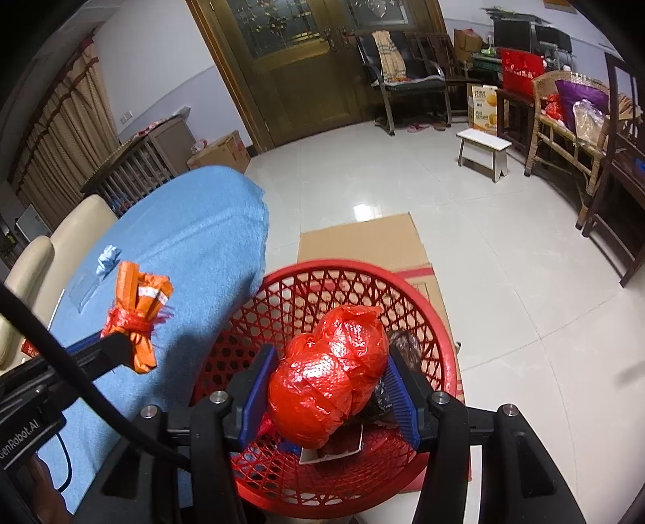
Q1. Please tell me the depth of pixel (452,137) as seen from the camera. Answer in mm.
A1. I'd estimate 1492 millimetres.

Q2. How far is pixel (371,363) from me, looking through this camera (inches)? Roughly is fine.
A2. 4 inches.

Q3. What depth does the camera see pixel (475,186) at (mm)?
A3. 1092 millimetres from the camera.

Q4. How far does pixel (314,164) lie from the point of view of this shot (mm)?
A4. I'd say 1717 millimetres.

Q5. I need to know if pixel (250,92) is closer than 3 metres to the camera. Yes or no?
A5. yes

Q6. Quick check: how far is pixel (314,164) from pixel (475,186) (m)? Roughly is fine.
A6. Around 1.15 metres.

